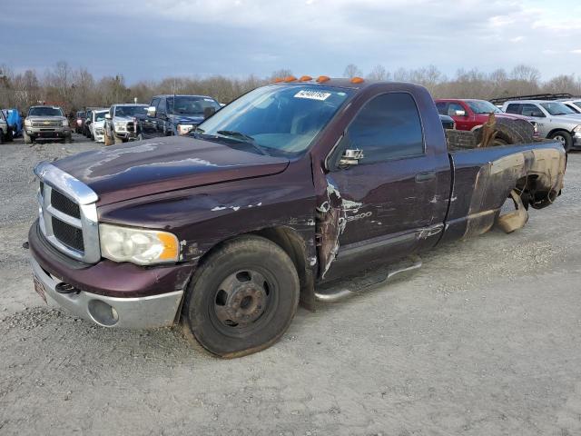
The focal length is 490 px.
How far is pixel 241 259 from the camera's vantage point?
3.04 metres

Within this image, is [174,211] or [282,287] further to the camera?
[282,287]

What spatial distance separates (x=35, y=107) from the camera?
2317 centimetres

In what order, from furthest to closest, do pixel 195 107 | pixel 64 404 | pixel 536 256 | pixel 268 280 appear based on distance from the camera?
pixel 195 107, pixel 536 256, pixel 268 280, pixel 64 404

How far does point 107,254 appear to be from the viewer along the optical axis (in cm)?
279

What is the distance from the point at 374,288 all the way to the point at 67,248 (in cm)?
254

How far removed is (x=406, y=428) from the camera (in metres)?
2.57

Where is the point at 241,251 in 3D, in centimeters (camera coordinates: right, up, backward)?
(-30, -20, -303)

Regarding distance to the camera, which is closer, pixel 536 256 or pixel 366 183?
pixel 366 183

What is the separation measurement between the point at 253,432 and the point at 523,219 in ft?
15.0

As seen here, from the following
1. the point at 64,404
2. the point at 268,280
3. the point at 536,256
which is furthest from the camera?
the point at 536,256

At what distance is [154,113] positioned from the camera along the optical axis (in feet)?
37.1

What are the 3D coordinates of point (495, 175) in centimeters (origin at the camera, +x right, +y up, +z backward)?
(204, 42, -489)

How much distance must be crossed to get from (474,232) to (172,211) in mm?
3302

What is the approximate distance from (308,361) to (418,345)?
814 mm

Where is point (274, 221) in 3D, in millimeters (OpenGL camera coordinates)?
(-102, -20, -3160)

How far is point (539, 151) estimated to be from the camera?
5.54 metres

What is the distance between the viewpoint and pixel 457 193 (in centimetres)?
447

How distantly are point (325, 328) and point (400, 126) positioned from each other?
1.75 m

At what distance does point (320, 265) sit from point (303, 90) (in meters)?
1.54

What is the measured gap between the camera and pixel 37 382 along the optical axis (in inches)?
115

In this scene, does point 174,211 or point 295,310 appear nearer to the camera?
point 174,211

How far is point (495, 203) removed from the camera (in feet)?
16.6
